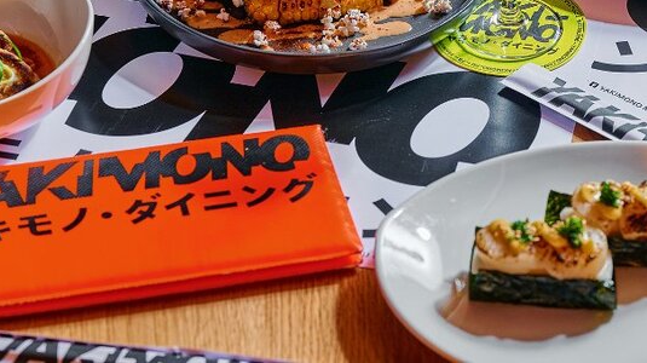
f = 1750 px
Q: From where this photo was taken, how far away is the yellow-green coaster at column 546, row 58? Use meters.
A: 1.11
